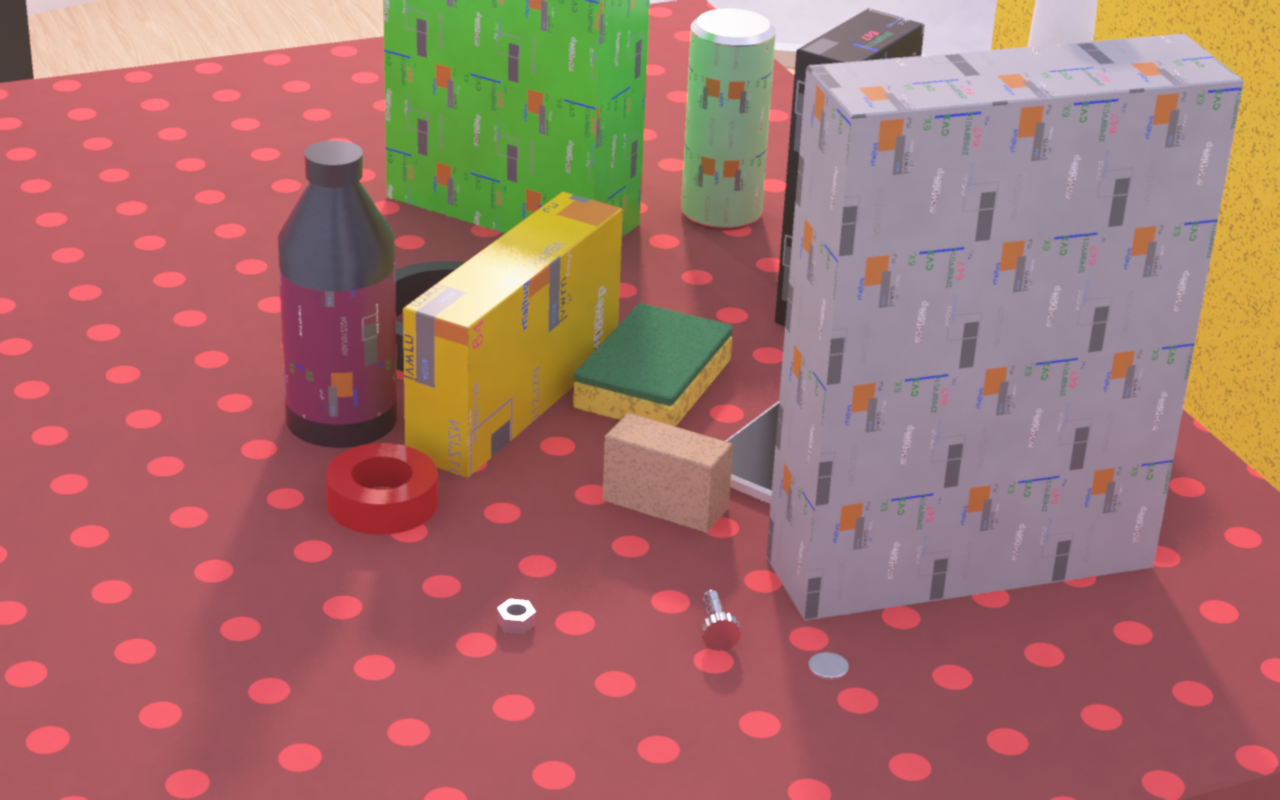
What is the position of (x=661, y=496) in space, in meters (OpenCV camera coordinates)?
(0.011, 0.050, 1.223)

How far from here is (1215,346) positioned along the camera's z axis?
1.79 metres

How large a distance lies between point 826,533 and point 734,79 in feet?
1.38

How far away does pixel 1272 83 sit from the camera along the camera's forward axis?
167.3 cm

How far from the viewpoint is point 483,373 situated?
1.24 m

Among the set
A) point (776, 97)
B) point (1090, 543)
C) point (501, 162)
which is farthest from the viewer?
point (776, 97)

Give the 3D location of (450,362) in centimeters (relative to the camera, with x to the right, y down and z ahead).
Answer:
(-9.9, -2.0, 122.4)

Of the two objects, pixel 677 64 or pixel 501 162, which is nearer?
pixel 501 162

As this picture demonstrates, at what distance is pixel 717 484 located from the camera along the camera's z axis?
1.22 m

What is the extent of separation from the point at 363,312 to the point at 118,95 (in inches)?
19.91

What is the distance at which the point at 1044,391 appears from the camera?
1.13 metres

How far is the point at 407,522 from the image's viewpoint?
1.21 m

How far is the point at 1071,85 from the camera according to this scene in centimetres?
105.6

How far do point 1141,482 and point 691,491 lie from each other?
22.7cm

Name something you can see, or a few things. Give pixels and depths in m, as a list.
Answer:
- bottle (338, 305): 1.232 m
- coin (828, 666): 1.125 m

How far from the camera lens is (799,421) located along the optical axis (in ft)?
3.71

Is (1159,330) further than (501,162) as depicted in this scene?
No

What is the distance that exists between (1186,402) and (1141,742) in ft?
2.60
